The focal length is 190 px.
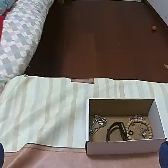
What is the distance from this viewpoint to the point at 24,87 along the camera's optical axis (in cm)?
58.8

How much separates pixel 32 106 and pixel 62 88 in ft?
0.364

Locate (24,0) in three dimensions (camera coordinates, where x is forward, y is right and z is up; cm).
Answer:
(109.3, -38.0, 53.7)

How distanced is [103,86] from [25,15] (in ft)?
2.027

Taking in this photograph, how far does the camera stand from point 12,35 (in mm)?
781

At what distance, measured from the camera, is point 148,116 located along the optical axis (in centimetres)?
51.0

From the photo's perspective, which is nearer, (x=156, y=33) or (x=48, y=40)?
(x=48, y=40)

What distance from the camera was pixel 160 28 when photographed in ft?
6.005

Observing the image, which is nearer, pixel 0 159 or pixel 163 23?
pixel 0 159

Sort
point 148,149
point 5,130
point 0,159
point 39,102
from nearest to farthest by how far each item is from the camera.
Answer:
point 0,159, point 148,149, point 5,130, point 39,102

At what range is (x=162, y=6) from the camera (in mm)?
1784

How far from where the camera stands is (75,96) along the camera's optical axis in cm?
56.0

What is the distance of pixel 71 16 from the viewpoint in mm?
1973

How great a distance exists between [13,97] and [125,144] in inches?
14.11

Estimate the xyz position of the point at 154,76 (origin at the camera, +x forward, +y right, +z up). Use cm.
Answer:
(131.2, 50.9, 5.3)

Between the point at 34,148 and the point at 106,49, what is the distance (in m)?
1.228

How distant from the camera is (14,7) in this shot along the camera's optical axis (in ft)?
3.254

